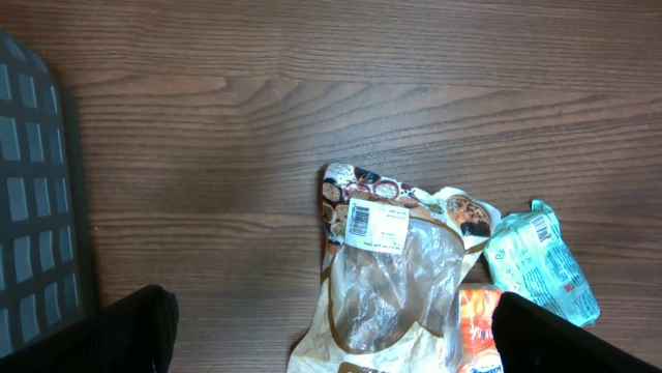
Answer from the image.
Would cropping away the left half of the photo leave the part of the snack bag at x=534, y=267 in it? yes
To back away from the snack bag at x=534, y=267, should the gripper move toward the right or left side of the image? left
